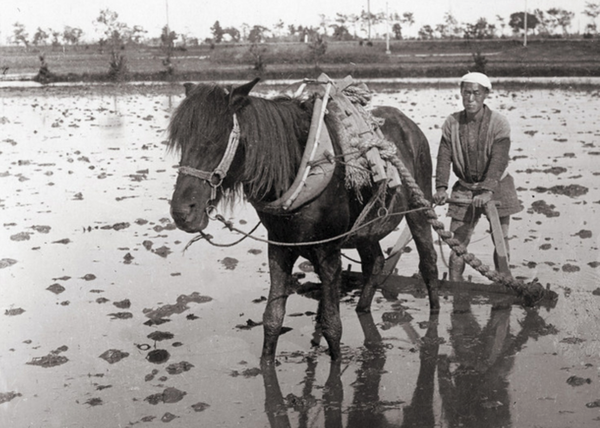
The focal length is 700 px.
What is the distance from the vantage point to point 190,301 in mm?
6840

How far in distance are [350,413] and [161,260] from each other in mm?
4121

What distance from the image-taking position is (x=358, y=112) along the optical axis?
5473 millimetres

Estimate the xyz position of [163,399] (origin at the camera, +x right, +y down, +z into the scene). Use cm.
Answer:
(-94, 127, 481)

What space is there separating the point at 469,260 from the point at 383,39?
247 feet

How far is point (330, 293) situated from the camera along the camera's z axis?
529cm

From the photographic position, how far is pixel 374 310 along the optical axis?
21.9 ft

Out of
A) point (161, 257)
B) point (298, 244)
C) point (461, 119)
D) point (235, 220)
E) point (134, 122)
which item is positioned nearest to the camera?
point (298, 244)

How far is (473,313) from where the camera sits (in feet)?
21.3

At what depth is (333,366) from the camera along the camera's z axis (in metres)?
5.39

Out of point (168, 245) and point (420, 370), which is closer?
point (420, 370)

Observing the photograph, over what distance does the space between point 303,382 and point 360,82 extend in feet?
8.36

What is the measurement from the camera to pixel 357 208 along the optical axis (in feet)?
18.1

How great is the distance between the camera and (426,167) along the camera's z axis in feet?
22.0

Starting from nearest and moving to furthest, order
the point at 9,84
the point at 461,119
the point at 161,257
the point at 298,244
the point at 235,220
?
the point at 298,244 → the point at 461,119 → the point at 161,257 → the point at 235,220 → the point at 9,84

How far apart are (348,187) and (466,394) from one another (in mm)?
1678

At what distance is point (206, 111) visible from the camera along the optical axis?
4.27m

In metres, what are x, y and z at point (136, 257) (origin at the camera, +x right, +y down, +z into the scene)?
(-1.93, 0.51, 8.27)

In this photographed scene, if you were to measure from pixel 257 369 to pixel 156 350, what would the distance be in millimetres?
863

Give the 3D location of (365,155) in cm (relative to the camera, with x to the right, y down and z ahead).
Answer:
(48, -43, 515)

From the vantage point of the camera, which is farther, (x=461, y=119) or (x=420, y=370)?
(x=461, y=119)

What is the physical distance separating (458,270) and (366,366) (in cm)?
216
